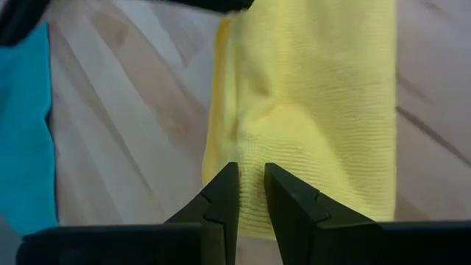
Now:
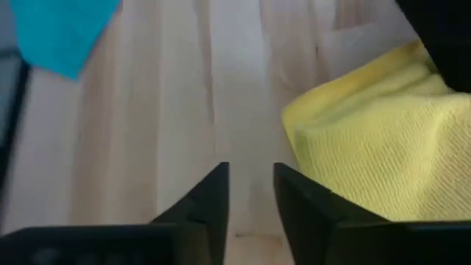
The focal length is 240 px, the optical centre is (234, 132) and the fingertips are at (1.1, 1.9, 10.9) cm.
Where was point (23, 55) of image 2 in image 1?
[12, 227]
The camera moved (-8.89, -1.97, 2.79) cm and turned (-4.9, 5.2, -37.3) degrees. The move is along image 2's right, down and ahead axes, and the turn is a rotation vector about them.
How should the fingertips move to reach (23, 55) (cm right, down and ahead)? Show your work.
Same point in image 1: (12, 227)
Lens distortion: small
With the camera's turn undone = (12, 227) rotated by (4.9, -5.2, 37.3) degrees = (-38, 40)
Parallax in x = -38 - 23 = -61 px
Pixels from centre = -38 - 234 = -272 px
Depth = (focal length * move right - pixels from centre * move ahead) / parallax = (240 * (-8.89) - (-272) * 2.79) / (-61) = (-2133.6 - (-758.88)) / (-61) = -1374.72 / (-61) = 22.5 cm
Right of the camera: about -20.0 cm
Down from the camera: about -7.3 cm
Offset = (right, down, depth) - fingertips = (-20.0, -7.3, 22.5) - (1.1, 1.9, 10.9) = (-21.1, -9.2, 11.6) cm
If I closed now, would that point be between the fingertips? no
